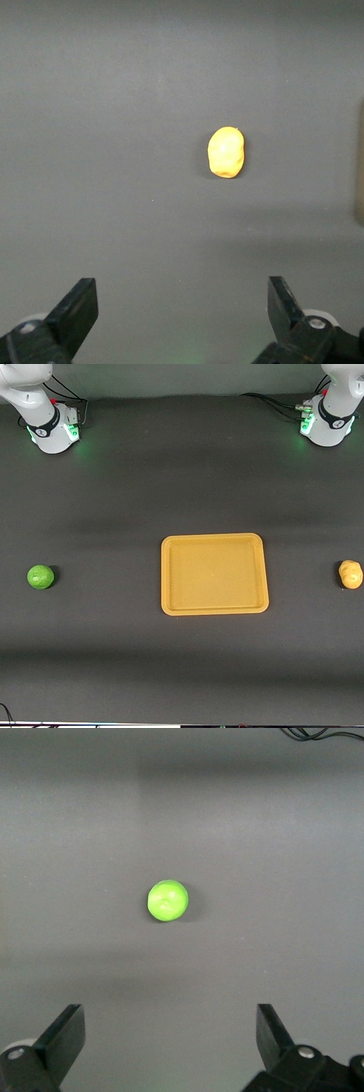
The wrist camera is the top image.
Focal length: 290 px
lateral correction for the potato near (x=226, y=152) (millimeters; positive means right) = 55
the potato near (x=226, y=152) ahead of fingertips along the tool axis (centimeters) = 37.1
